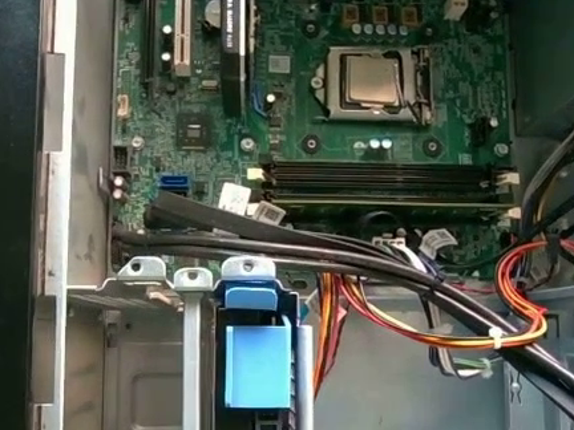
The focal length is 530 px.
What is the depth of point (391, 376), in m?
0.326
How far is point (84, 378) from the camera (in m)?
0.270
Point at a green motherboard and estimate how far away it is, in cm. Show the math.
Position in the image: (374, 74)
Opposite edges: (114, 113), (509, 113)
Size in the image = 509 - 114 = 395 px
True size ≈ 24.3 cm
Distance from the camera = focal length × true size / size in the image = 530 × 24.3 / 395 = 32.6 cm
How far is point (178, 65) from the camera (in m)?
0.308
